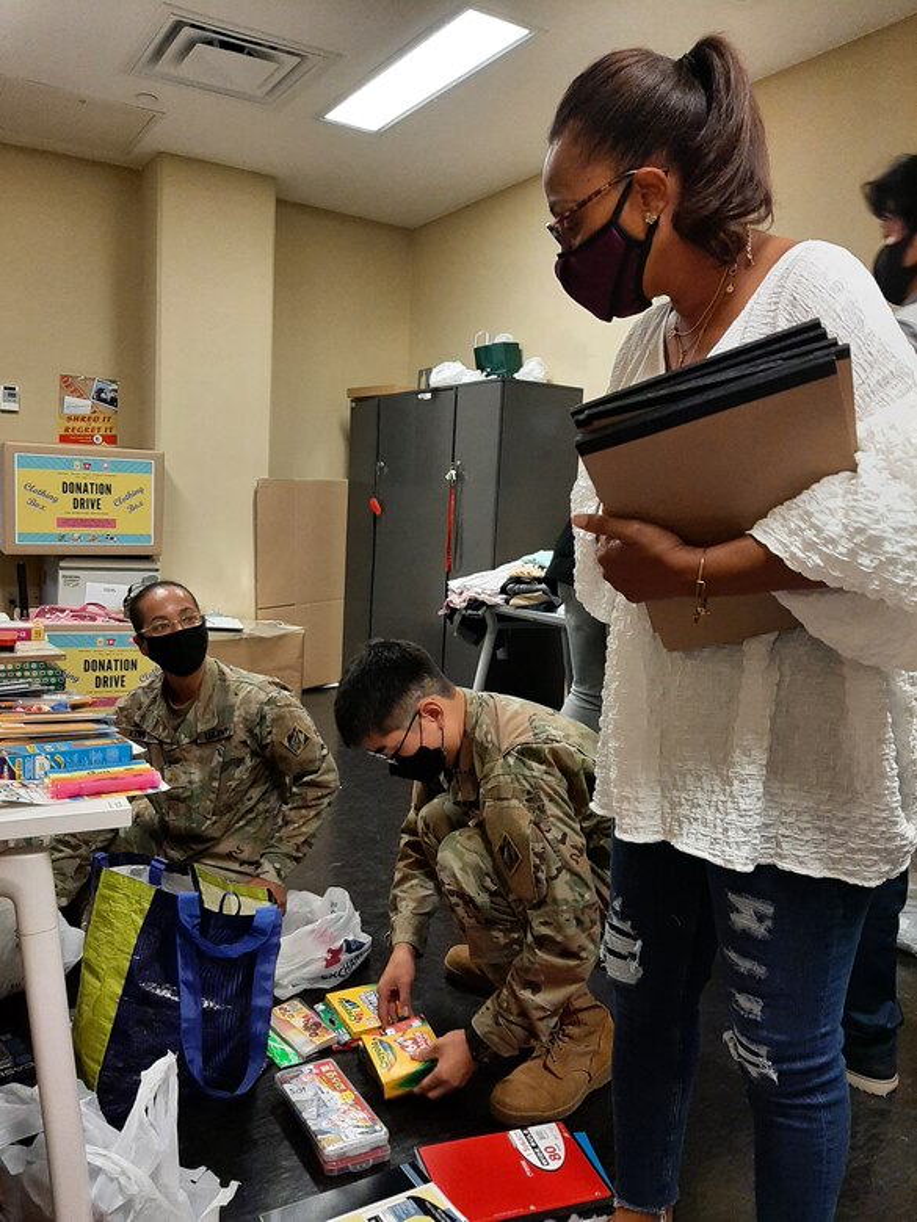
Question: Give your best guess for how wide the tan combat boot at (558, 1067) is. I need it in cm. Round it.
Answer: 11

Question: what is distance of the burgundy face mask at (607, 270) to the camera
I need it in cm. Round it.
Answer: 142

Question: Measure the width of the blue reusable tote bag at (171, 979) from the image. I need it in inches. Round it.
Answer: 15

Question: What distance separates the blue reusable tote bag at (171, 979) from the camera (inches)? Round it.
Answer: 78

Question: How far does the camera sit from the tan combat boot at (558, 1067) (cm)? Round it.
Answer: 205

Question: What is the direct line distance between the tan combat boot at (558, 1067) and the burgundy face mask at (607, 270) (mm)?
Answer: 1233

